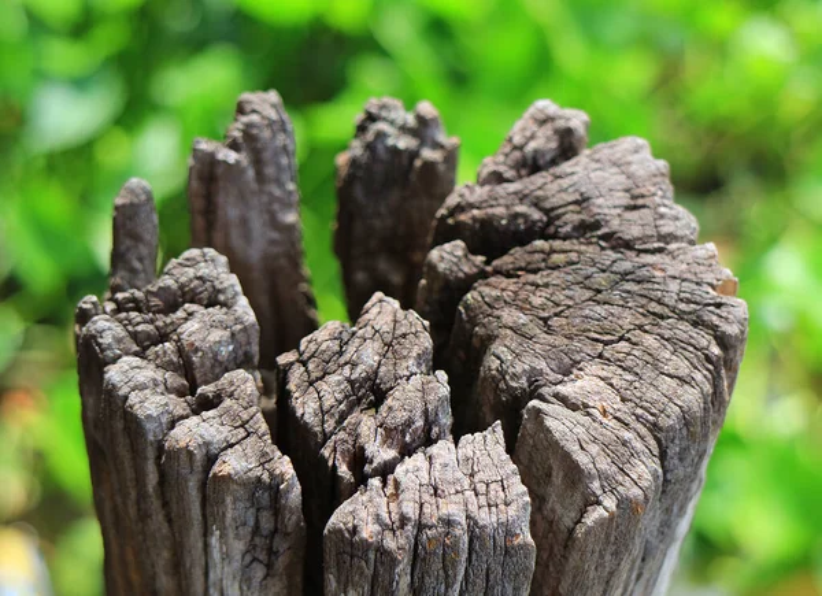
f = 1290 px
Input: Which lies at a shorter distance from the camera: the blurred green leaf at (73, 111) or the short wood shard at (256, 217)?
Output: the short wood shard
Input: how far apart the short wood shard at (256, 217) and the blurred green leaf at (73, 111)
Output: roughly 0.30 meters
